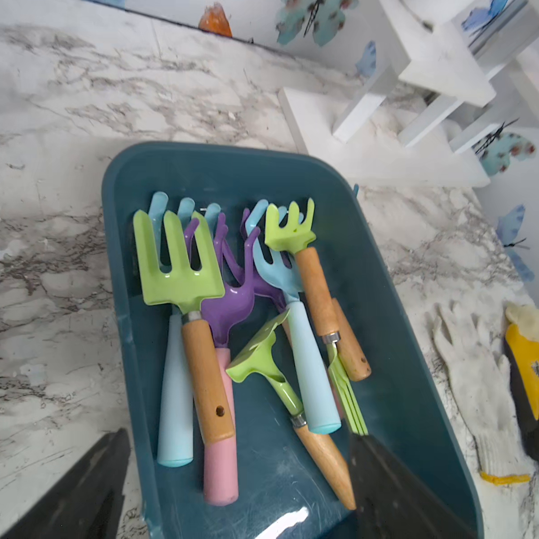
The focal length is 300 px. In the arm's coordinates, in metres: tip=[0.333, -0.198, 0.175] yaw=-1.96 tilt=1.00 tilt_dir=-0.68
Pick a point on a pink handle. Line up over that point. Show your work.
Pink handle: pixel (222, 465)
Where the gripper would land: (155, 442)
Error right in the image ≈ 0.047 m
Error up in the image ≈ -0.013 m
Image right, in the arm's axes = (cos(yaw), sin(yaw)) = (cos(-1.96), sin(-1.96)) = (-0.379, -0.925)
Image up, in the arm's axes = (-sin(yaw), cos(yaw)) = (0.925, -0.379)
Move = error right × image right + error up × image up = 0.047 × (-0.379, -0.925) + (-0.013) × (0.925, -0.379) = (-0.030, -0.039) m
New position = tip + move = (0.333, -0.198) + (-0.030, -0.039) = (0.303, -0.237) m
Length of the move = √((-0.030)² + (-0.039)²) = 0.049 m
Lined up to begin with (within 0.02 m)? 0.049 ≥ 0.02, so no
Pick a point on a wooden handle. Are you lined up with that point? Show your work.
Wooden handle: pixel (207, 382)
Where the gripper would land: (155, 442)
Error right in the image ≈ 0.026 m
Error up in the image ≈ 0.034 m
Image right, in the arm's axes = (cos(yaw), sin(yaw)) = (cos(-1.96), sin(-1.96)) = (-0.379, -0.925)
Image up, in the arm's axes = (-sin(yaw), cos(yaw)) = (0.925, -0.379)
Move = error right × image right + error up × image up = 0.026 × (-0.379, -0.925) + 0.034 × (0.925, -0.379) = (0.022, -0.037) m
New position = tip + move = (0.333, -0.198) + (0.022, -0.037) = (0.355, -0.235) m
Length of the move = √(0.022² + (-0.037)²) = 0.043 m
Lined up (within 0.02 m)? 0.043 ≥ 0.02, so no
